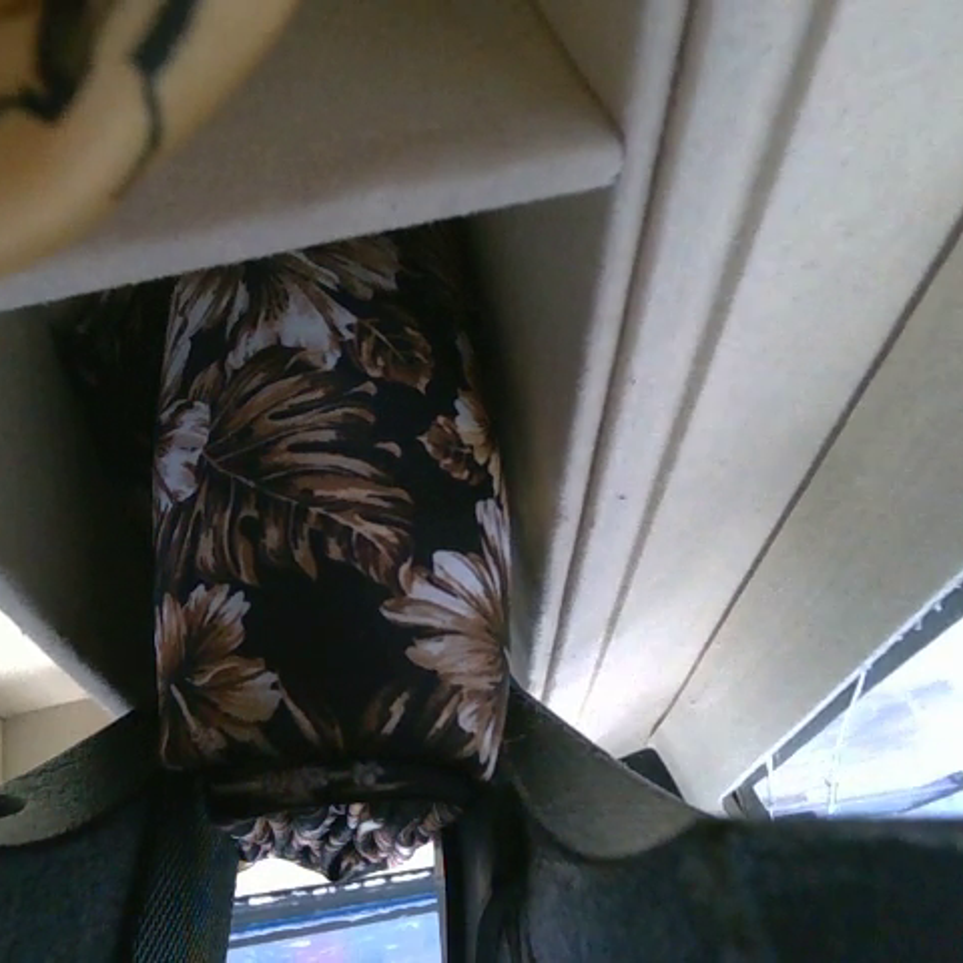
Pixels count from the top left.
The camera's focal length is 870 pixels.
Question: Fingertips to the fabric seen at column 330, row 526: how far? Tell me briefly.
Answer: approx 6.9 cm

